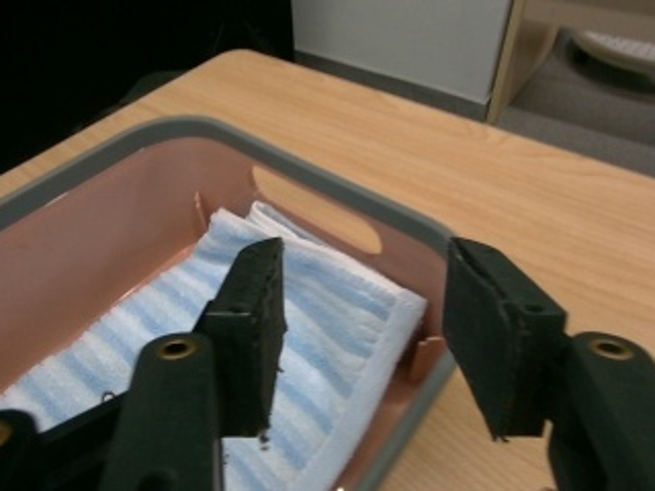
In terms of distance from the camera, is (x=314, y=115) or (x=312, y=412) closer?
(x=312, y=412)

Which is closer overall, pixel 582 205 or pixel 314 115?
pixel 582 205

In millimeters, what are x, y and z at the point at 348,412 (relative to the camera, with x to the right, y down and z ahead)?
(9, 68, 180)

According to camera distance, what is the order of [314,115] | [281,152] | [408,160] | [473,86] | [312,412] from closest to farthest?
1. [312,412]
2. [281,152]
3. [408,160]
4. [314,115]
5. [473,86]

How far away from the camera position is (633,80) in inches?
58.03

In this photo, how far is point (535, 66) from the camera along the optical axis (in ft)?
4.931

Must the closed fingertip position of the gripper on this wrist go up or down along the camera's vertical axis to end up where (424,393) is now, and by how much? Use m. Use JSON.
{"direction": "down", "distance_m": 0.034}

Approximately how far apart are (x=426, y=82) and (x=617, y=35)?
0.501 metres

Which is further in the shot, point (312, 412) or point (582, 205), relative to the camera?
point (582, 205)

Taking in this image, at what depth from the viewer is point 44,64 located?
1.184 m

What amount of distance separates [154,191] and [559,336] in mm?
225

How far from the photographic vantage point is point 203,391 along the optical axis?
0.201ft

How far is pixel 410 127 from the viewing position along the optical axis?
1.209ft

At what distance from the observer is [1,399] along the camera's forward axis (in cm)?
19.4

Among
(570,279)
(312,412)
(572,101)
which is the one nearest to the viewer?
(312,412)

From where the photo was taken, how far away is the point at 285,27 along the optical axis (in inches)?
50.16

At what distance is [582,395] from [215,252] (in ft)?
0.675

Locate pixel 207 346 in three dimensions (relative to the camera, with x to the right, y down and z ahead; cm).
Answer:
(-1.9, 1.6, 7.1)

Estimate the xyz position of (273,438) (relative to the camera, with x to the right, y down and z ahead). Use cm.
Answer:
(-2.3, 8.0, 18.4)

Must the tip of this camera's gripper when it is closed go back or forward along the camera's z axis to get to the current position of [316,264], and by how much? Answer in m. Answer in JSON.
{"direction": "forward", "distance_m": 0.091}

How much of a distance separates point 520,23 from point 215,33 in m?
0.891

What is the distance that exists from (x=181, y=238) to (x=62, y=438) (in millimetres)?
223

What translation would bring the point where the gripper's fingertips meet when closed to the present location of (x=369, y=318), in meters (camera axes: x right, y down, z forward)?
(0.008, 0.022, 0.073)

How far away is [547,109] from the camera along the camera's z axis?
139.1 cm

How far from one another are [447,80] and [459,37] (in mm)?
134

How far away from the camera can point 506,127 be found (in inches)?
52.63

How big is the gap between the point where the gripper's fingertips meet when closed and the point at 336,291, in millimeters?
85
